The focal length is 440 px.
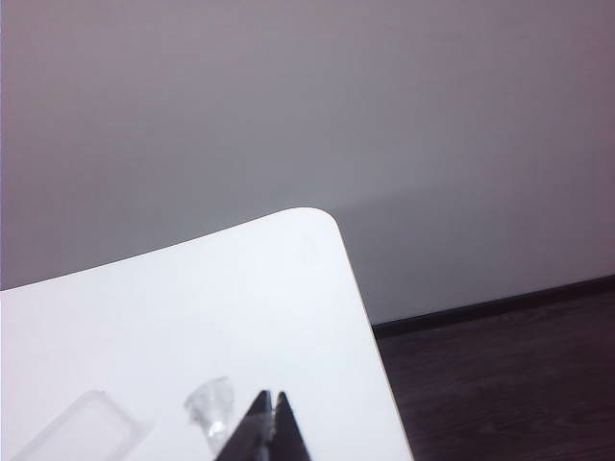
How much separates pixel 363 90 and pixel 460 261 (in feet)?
1.68

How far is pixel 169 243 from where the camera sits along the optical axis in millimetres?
869

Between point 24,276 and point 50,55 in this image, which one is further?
point 24,276

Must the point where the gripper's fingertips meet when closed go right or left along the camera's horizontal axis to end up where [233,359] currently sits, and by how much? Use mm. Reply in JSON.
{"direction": "left", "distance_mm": 54}

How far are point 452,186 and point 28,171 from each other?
2.503ft

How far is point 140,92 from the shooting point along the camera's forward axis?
0.68 metres

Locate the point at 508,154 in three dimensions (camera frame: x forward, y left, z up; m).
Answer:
(0.823, -0.367, 0.141)

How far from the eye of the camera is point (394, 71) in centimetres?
69.8

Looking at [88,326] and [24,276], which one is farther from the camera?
[24,276]

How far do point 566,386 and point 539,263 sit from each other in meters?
0.30

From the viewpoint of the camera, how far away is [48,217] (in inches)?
31.40

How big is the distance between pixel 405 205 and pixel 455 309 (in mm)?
421

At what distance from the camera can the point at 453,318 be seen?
1204 mm

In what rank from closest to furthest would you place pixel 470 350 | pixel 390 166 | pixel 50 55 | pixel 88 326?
pixel 88 326 → pixel 50 55 → pixel 390 166 → pixel 470 350

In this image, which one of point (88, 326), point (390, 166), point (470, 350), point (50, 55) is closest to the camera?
point (88, 326)

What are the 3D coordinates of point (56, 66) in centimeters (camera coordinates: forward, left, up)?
(64.4, 37.7, 23.9)

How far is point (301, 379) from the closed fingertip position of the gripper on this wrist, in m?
0.24

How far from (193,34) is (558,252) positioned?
926 millimetres

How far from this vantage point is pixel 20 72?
2.110 ft

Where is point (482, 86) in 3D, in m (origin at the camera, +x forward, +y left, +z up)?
(0.728, -0.281, 0.236)

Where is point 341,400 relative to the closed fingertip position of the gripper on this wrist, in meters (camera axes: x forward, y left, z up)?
(0.211, -0.029, -0.083)

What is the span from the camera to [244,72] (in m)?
0.68

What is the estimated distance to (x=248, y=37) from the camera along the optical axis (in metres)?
0.65

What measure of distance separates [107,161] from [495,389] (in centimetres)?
99.5

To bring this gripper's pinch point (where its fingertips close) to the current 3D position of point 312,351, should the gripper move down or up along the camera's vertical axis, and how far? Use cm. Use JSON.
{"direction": "down", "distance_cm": 5.9}

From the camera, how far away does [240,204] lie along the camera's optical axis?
82.9 centimetres

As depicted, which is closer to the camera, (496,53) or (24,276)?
(496,53)
